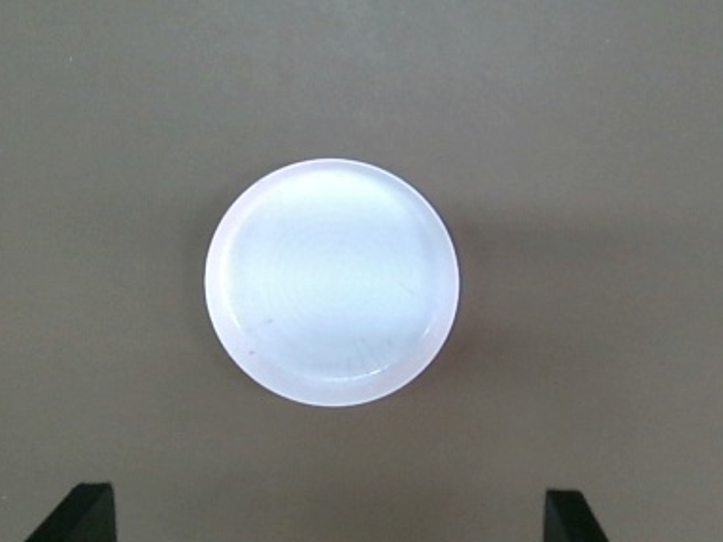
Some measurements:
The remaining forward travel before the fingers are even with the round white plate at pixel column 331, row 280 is 38 centimeters.
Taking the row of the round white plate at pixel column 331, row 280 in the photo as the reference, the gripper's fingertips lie below it.
